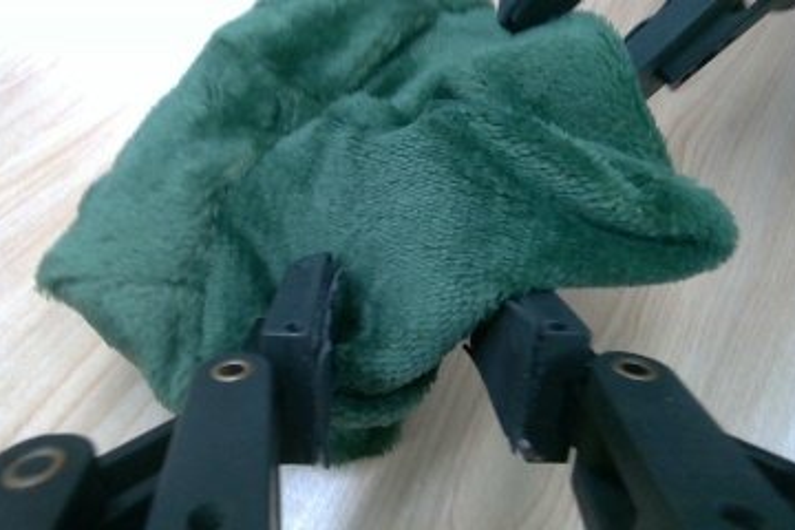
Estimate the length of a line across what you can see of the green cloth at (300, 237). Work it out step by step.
Actual size ≈ 11.9 cm
Endpoints: (110, 344), (625, 57)
Size in pixels = √((625 − 110)² + (344 − 57)²) = 590 px
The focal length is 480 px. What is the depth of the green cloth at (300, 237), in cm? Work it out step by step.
Depth = focal length × actual size ÷ size in pixels = 480 × 11.9 ÷ 590 = 9.7 cm
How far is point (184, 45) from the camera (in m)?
0.238
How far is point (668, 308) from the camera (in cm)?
15.4
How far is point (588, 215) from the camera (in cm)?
8.4
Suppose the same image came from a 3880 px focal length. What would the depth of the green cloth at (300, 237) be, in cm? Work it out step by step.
Depth = focal length × actual size ÷ size in pixels = 3880 × 11.9 ÷ 590 = 78.3 cm
